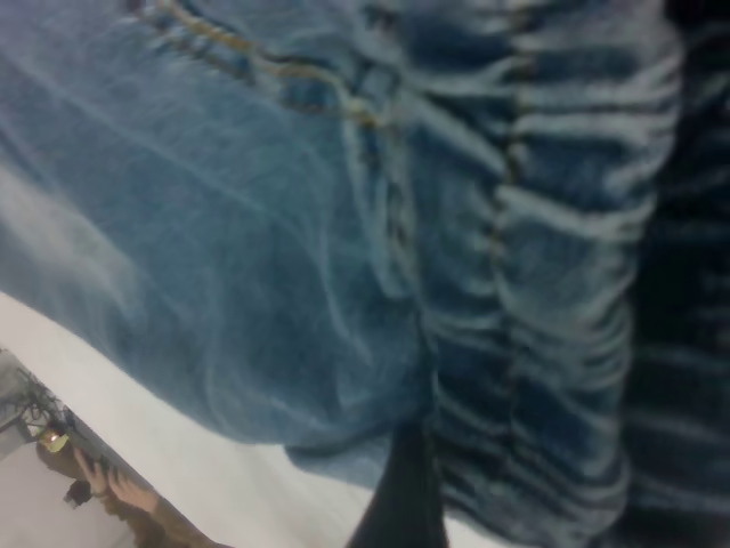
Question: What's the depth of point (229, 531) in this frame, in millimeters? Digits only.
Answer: 721

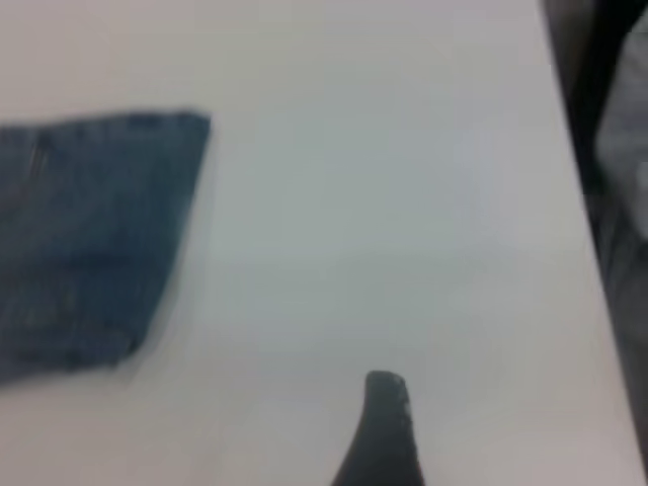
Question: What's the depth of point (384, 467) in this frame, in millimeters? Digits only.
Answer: 89

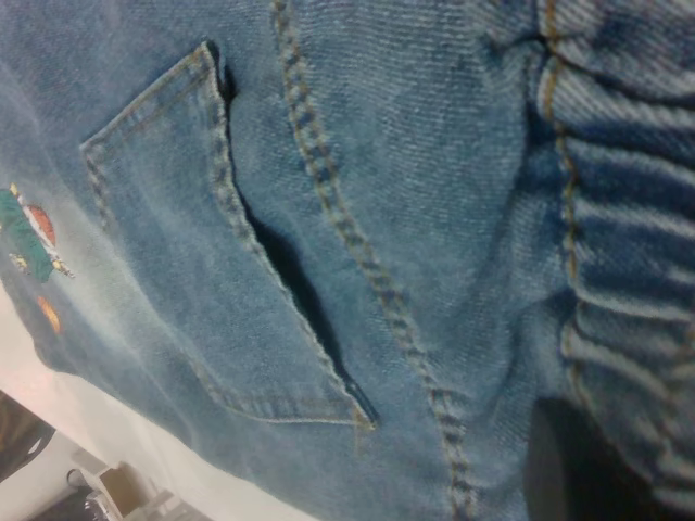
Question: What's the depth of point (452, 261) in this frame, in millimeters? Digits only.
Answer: 141

